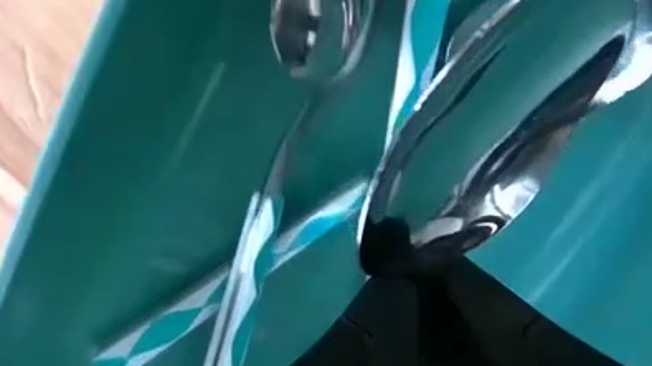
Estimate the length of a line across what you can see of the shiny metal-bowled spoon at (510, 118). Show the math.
Real span ~ 2.9 cm
Opposite edges: (447, 59), (554, 160)
Span in the image = sqrt((554 - 447)**2 + (160 - 59)**2) = 147 px
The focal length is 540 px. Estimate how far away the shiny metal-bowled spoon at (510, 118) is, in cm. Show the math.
Depth = focal length * real span / span in the image = 540 * 2.9 / 147 = 10.7 cm
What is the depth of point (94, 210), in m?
0.140
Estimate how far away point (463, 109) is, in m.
0.102
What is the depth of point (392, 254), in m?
0.097
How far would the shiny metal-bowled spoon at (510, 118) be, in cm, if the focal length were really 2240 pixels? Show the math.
Depth = focal length * real span / span in the image = 2240 * 2.9 / 147 = 44.2 cm
